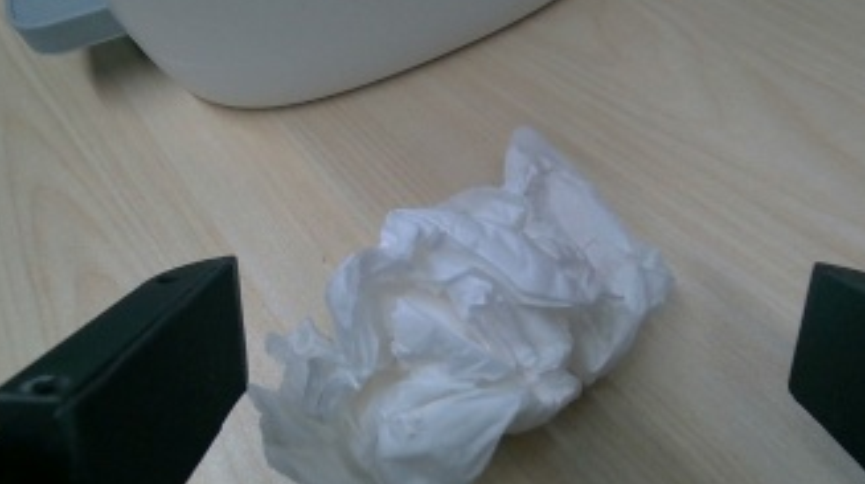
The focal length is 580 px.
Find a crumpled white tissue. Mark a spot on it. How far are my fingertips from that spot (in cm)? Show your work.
Where the fingertips would meet: pixel (504, 268), depth ≈ 11.2 cm
Crumpled white tissue: pixel (469, 339), depth ≈ 9.6 cm
Ahead = object depth - fingertip depth = 9.6 - 11.2 = -1.6 cm
Right of the fingertips ≈ -0.7 cm
Down from the fingertips ≈ 1.1 cm
Total distance = sqrt(ahead^2 + right^2 + down^2) = sqrt((-1.6)^2 + (-0.7)^2 + 1.1^2) = 2.1 cm
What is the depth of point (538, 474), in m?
0.12
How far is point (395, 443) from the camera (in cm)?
9.4
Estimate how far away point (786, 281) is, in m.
0.14
